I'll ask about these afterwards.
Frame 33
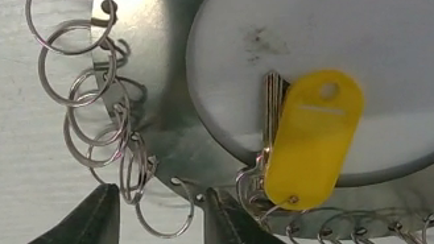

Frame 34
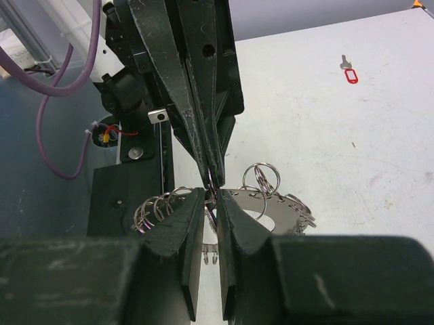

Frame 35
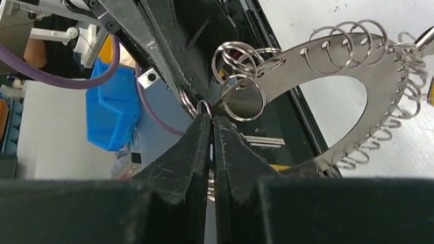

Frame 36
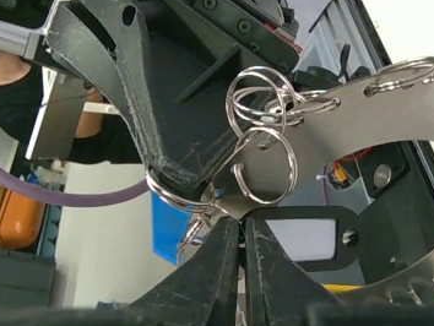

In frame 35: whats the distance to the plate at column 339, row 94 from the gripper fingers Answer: 336 millimetres.
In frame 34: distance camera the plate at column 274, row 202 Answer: 176 millimetres.
